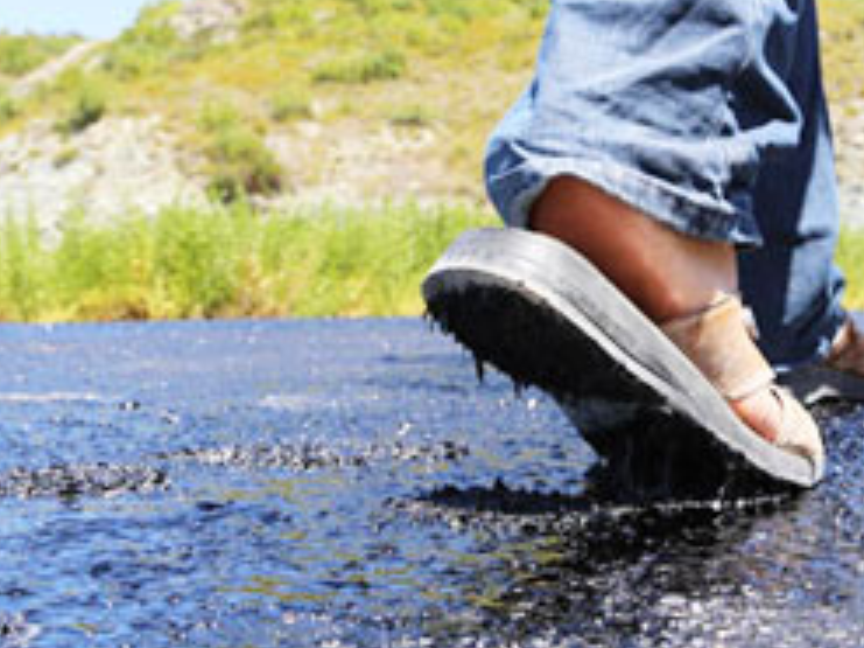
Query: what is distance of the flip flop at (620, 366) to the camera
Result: Approximately 0.999 m
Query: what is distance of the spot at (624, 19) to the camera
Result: Approximately 1.038 m
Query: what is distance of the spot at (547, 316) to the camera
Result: Approximately 0.983 m
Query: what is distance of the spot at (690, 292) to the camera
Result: Approximately 1.063 m
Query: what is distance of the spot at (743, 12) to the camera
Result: Approximately 1.051 m
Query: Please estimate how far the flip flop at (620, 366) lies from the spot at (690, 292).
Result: Approximately 0.089 m
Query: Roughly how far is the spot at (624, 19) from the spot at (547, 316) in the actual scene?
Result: Approximately 0.189 m
